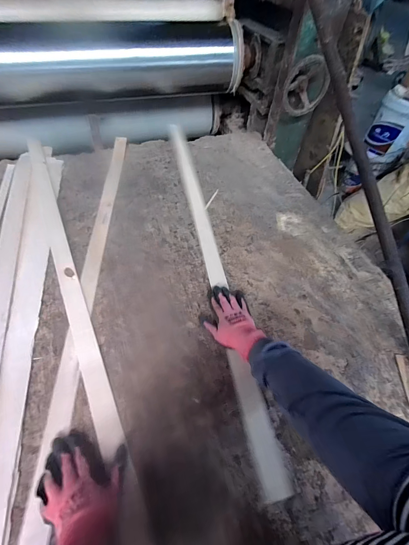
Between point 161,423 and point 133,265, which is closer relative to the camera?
point 161,423

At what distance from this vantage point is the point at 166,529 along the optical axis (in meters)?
0.373

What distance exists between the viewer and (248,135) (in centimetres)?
105.9

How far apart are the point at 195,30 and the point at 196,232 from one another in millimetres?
781

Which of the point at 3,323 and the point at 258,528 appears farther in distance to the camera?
the point at 3,323

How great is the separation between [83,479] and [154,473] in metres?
0.108

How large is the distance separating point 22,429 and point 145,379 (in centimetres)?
22.0

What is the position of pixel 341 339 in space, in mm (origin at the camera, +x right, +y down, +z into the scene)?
(309, 151, 560)

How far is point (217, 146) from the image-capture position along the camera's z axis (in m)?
1.020

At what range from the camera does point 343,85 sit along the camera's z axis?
522 mm

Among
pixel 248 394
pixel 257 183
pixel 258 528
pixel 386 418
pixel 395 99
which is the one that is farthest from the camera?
pixel 395 99

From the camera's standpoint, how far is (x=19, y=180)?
0.815 m

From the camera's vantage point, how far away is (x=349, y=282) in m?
0.650

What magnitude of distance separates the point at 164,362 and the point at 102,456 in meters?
0.179

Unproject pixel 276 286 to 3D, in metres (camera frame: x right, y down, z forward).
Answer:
(0.184, 0.037, 0.635)

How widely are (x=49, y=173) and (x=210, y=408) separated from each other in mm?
878

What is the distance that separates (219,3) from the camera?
0.876 metres

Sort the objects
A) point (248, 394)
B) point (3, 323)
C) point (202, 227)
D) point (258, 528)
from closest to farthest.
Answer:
point (258, 528) → point (248, 394) → point (3, 323) → point (202, 227)

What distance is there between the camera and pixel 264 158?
98.2 centimetres

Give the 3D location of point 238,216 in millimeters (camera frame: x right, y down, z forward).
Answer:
(107, -173, 781)

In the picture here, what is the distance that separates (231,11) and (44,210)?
924 mm

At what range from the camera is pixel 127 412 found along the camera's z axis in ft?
1.515

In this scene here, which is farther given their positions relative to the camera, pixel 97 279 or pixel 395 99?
pixel 395 99
